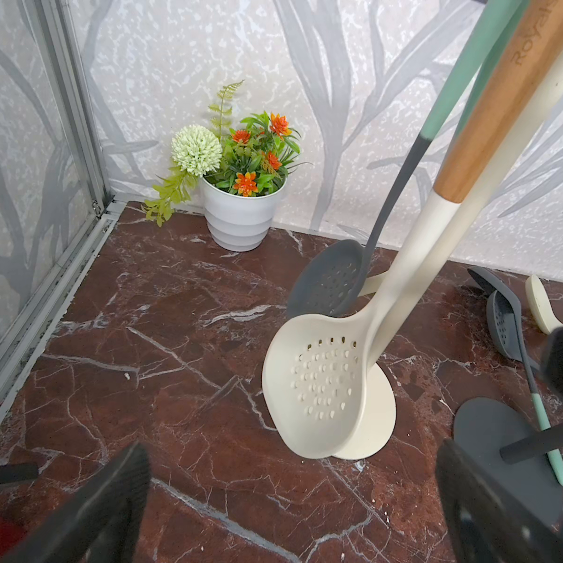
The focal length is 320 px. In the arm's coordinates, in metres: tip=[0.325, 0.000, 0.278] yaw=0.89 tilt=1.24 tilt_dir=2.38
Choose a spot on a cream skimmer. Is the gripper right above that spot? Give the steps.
Cream skimmer: at (314, 384)
Going straight down, the gripper lands at: (226, 555)
Error right in the picture ~ 0.052 m
Error up in the picture ~ 0.098 m
Picture right, in the arm's axes = (cos(yaw), sin(yaw)) = (cos(0.89), sin(0.89)) = (0.629, 0.777)
Picture up, in the arm's axes = (-sin(yaw), cos(yaw)) = (-0.777, 0.629)
Move = error right * picture right + error up * picture up = 0.052 * (0.629, 0.777) + 0.098 * (-0.777, 0.629) = (-0.043, 0.102) m
Target = tip + move = (0.325, 0.000) + (-0.043, 0.102) = (0.282, 0.102) m
Distance to move = sqrt((-0.043)**2 + 0.102**2) = 0.111 m
Lined up (within 0.02 m)? 0.111 >= 0.02, so no
